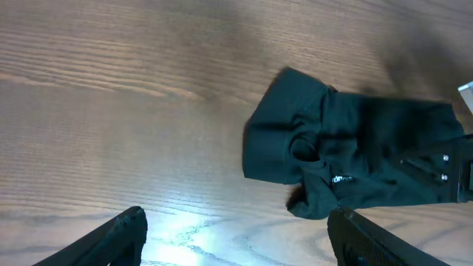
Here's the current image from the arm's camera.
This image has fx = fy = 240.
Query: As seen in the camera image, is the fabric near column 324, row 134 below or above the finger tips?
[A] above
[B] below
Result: [A]
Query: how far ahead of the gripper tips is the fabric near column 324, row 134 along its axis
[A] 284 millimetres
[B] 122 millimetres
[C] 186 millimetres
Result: [A]
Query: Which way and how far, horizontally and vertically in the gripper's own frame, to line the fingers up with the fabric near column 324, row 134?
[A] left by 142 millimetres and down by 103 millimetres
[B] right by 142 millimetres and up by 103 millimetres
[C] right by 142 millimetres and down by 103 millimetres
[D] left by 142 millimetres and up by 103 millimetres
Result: [C]
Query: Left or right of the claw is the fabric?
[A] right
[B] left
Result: [A]
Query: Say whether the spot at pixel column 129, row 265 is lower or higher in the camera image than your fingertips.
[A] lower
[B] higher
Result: [A]
